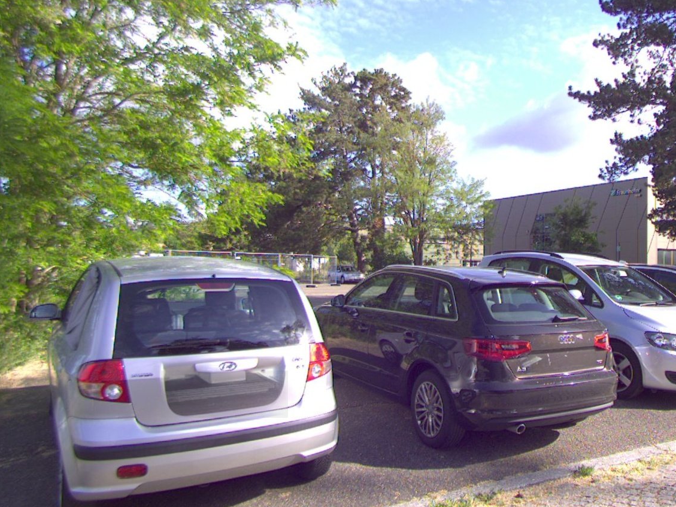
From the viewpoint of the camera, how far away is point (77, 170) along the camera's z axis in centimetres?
697

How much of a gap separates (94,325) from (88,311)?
5.3 inches

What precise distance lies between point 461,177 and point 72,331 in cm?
4343

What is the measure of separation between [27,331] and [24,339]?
733mm

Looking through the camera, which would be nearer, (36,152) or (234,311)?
(234,311)

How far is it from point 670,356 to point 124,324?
5.25 m

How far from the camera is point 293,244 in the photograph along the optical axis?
5043cm

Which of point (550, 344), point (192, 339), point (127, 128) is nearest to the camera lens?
point (192, 339)

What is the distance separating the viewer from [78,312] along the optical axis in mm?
3783

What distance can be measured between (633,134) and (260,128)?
1515 cm

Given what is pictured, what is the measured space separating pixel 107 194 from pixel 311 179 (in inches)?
1733

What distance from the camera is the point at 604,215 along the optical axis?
59.6m

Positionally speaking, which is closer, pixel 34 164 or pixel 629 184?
pixel 34 164

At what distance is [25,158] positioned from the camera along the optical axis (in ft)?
22.4

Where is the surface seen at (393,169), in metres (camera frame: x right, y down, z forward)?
(4.39, -6.27, 45.38)

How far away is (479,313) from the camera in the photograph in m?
4.54

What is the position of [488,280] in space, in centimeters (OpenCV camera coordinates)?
(125, 21, 476)

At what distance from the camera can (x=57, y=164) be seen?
6952 millimetres

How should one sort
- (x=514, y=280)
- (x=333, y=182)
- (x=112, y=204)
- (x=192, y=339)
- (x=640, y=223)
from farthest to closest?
1. (x=640, y=223)
2. (x=333, y=182)
3. (x=112, y=204)
4. (x=514, y=280)
5. (x=192, y=339)

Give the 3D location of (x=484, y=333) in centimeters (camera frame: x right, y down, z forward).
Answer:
(113, 59, 442)

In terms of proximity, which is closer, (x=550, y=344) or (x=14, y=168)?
(x=550, y=344)

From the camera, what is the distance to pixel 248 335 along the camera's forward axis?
3.98 metres

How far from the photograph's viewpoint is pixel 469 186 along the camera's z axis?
145 ft
